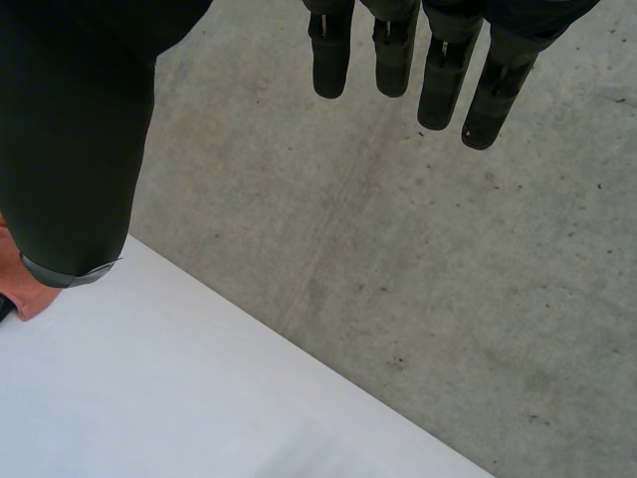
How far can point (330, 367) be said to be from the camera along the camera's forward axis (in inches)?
27.05

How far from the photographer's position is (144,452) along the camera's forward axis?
0.339 metres

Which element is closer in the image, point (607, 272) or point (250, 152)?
point (607, 272)

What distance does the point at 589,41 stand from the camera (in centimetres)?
56.0

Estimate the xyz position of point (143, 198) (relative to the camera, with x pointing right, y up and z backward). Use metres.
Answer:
(-0.383, 0.083, -0.874)

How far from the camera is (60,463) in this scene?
0.297 metres

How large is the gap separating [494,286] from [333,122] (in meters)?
0.385

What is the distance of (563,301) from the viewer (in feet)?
1.831

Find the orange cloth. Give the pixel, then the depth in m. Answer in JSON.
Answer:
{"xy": [26, 294], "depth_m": 0.467}

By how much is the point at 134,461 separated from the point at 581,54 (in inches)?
29.24

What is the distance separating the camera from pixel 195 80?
0.834m

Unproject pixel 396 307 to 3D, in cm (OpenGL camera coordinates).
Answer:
(13.5, -11.8, -65.0)

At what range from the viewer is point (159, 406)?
400mm

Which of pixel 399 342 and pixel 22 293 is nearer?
pixel 22 293

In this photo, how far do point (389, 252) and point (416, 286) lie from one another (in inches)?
2.77

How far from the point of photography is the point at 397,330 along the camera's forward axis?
0.647 metres

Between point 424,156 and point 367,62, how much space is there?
7.93 inches

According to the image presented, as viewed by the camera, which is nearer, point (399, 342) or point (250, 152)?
point (399, 342)
